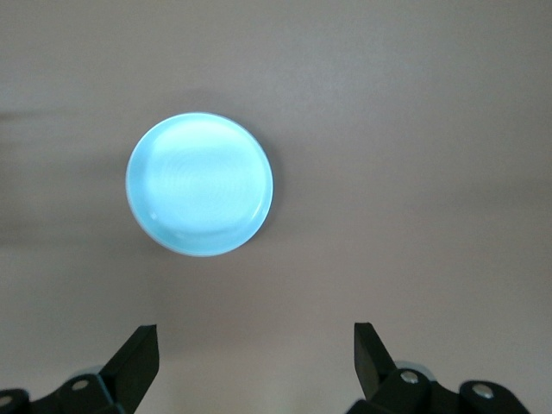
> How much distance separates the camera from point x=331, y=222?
about 462 millimeters
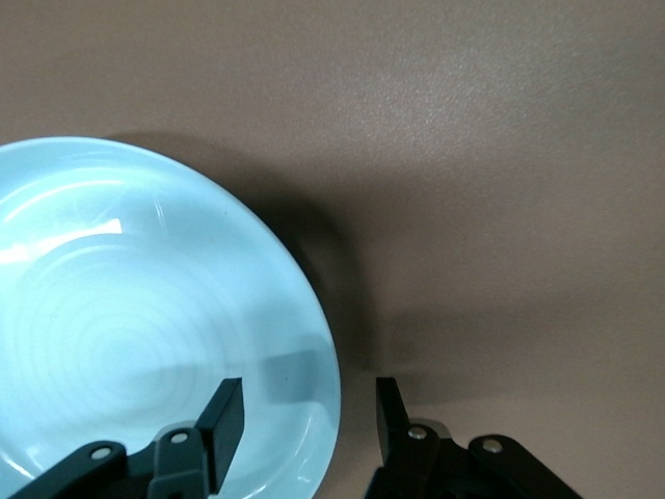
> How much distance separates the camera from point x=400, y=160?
about 144 millimeters
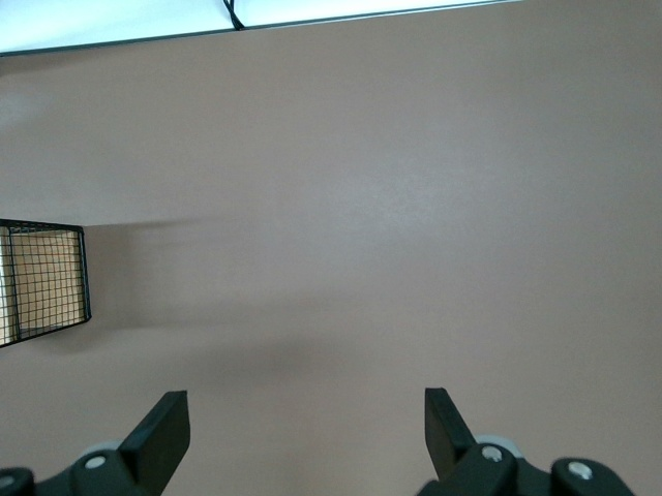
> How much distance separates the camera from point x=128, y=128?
about 653 millimeters
